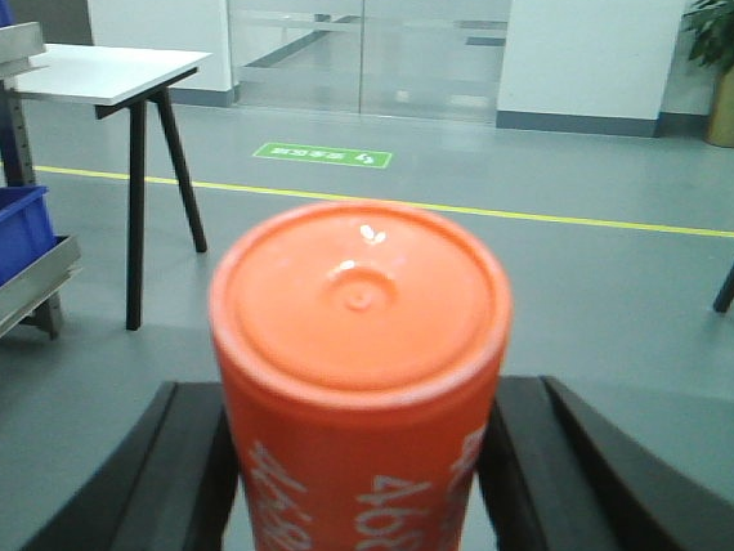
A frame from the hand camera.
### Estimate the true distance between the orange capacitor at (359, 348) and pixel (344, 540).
The distance separating the orange capacitor at (359, 348) and pixel (344, 540) is roughly 0.1 ft.

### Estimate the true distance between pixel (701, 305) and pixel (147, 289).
The distance separating pixel (701, 305) and pixel (147, 289) is roughly 6.0 ft.

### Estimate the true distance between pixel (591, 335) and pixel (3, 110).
The distance separating pixel (591, 335) and pixel (3, 110) is roughly 5.7 ft.

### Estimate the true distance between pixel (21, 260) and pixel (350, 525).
The distance separating pixel (21, 260) and pixel (350, 525) is roughly 6.1 ft.

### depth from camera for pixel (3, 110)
From the lens, pixel (3, 110) is about 5.3 ft away.

